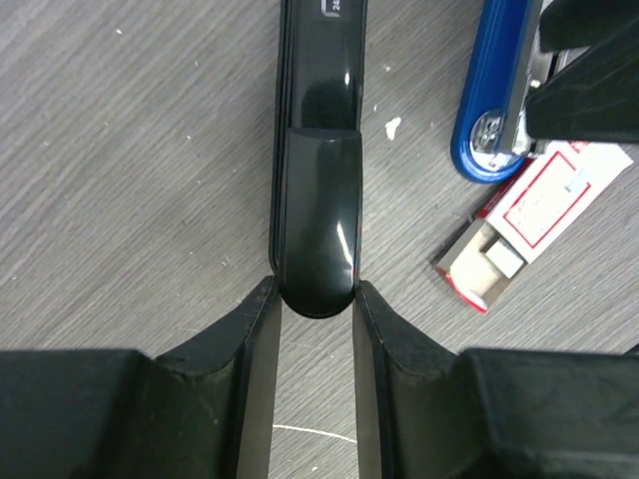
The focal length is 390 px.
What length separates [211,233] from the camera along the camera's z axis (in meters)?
0.195

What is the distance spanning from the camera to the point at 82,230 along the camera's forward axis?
0.622 feet

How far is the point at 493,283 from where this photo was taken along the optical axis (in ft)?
0.688

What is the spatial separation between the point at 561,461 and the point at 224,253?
0.182 m

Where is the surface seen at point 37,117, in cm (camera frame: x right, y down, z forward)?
(-12.9, -5.7, 17.7)

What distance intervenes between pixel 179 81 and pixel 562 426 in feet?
0.626

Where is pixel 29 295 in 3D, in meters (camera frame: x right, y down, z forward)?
(-0.146, 0.028, 0.195)

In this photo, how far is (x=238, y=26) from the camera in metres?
0.175

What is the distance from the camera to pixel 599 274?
217mm

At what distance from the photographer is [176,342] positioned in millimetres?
206

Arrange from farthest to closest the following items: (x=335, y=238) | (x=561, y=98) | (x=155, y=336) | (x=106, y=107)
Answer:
(x=155, y=336)
(x=106, y=107)
(x=335, y=238)
(x=561, y=98)

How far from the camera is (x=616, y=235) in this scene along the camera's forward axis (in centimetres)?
21.2

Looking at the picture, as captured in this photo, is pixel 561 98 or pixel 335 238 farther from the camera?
pixel 335 238

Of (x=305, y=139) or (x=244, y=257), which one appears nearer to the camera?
(x=305, y=139)

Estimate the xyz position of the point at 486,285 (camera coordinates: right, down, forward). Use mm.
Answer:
(90, 24, 210)

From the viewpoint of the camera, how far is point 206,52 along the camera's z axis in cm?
17.6

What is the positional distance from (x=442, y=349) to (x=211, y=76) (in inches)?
6.20

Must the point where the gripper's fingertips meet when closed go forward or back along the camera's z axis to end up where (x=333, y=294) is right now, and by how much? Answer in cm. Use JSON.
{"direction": "back", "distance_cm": 2.2}

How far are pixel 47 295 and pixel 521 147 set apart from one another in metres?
0.236

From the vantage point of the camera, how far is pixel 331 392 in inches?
8.68

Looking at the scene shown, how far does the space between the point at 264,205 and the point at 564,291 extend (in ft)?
0.567

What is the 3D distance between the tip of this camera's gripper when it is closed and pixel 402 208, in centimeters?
7.5

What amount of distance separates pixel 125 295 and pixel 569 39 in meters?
0.213

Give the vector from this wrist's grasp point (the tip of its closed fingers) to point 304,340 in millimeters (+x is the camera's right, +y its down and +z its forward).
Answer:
(-6, 37, 62)

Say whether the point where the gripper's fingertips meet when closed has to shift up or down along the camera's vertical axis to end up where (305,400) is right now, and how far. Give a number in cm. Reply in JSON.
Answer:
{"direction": "down", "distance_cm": 7.3}

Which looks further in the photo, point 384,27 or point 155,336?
point 155,336

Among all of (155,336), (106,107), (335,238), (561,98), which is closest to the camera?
(561,98)
